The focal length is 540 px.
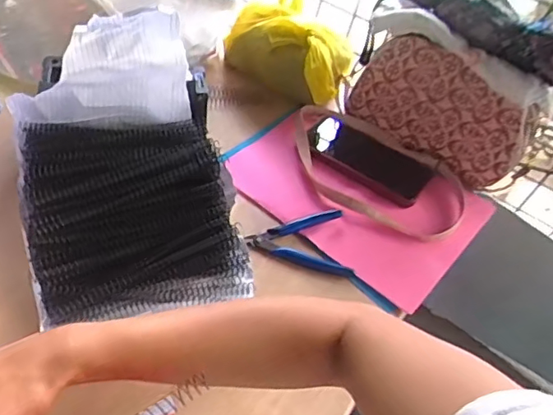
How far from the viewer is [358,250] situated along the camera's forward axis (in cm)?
65.4

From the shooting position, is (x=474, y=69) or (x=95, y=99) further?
(x=474, y=69)

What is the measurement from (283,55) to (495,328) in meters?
0.638

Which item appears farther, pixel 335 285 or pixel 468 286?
pixel 468 286

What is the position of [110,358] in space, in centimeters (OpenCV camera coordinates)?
(-10.9, 9.9, 34.5)

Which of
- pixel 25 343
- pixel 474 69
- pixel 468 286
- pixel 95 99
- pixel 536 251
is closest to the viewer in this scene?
pixel 25 343

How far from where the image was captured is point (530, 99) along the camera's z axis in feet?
2.202

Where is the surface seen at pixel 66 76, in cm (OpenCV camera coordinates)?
(-22.2, -14.0, 54.8)

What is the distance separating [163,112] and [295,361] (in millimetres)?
353

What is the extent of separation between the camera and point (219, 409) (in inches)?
19.20

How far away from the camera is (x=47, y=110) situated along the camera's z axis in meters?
0.594

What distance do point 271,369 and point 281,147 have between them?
40.1 centimetres

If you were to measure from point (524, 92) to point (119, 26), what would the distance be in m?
0.458

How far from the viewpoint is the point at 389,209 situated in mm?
721

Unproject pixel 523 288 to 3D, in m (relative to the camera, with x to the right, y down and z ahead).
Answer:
(0.398, 0.131, 0.959)

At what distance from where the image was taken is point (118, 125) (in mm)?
626

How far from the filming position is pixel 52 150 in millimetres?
578

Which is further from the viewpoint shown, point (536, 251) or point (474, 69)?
point (536, 251)

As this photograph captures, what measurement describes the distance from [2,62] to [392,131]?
55.0cm

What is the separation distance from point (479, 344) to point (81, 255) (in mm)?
820

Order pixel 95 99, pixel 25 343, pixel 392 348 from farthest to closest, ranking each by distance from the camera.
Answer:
pixel 95 99, pixel 392 348, pixel 25 343

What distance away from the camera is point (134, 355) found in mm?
353

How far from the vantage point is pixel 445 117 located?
0.722 metres
